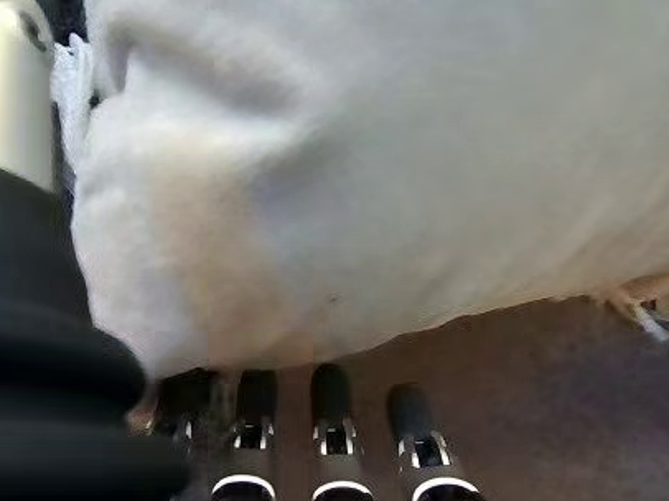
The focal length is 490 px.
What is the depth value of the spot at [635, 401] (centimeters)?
Approximately 33.6 centimeters.
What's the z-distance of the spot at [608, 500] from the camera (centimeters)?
The spot at [608, 500] sits about 34.8 centimeters away.
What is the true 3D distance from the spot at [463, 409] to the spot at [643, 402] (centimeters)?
approx 11.8 centimeters
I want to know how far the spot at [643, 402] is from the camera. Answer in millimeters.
I'd estimate 333 millimeters.
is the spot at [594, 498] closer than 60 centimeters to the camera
Yes.
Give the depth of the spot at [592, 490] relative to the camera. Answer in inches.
13.9 inches from the camera.
